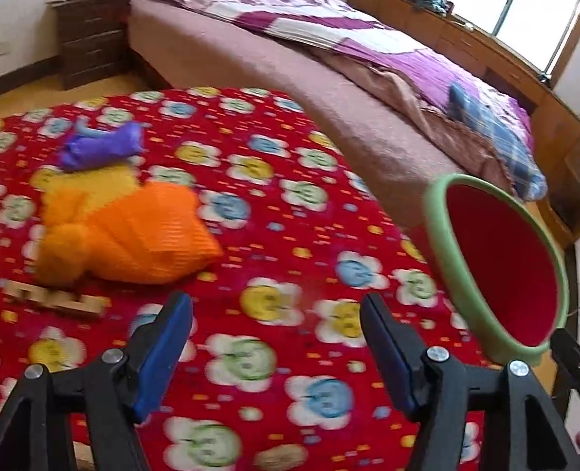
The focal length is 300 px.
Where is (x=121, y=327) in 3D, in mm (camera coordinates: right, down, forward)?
(-101, 57, 154)

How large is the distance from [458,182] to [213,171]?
0.286 metres

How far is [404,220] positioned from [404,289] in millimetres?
430

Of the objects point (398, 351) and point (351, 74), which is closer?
point (398, 351)

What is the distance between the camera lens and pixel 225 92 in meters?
0.350

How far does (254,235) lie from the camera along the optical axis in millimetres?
224

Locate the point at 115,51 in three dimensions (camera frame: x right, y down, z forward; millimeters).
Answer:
(-950, -991, 1197)

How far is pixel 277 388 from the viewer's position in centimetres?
15.9

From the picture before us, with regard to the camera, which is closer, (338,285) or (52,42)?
(338,285)

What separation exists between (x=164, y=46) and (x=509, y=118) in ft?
5.251

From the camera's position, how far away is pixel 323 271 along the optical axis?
21.7 centimetres

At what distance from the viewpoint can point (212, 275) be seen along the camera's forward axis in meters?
0.194

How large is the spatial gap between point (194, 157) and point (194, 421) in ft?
0.714

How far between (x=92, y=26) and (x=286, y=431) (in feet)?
5.802

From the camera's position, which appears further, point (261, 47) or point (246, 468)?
point (261, 47)

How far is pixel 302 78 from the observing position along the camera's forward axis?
0.720 m

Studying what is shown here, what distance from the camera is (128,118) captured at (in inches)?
10.76

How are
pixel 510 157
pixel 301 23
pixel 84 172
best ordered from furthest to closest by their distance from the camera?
pixel 301 23 > pixel 510 157 > pixel 84 172

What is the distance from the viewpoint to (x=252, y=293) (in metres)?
0.193

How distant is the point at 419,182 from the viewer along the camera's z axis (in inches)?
22.52

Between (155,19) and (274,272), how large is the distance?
135.7cm

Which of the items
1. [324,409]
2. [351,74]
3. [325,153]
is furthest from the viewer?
[351,74]

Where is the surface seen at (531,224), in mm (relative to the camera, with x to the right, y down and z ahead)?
(345, -9, 324)
